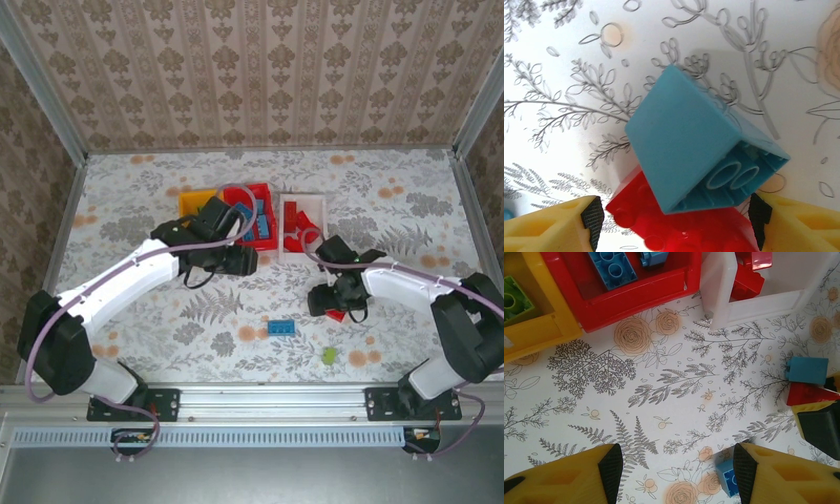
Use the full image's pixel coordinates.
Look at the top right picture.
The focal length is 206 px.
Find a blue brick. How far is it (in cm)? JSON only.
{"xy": [688, 141], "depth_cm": 6.2}
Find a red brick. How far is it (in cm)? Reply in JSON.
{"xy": [682, 228], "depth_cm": 8.2}
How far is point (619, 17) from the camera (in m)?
0.08
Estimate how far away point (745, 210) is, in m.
0.10
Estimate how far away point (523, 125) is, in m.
0.10
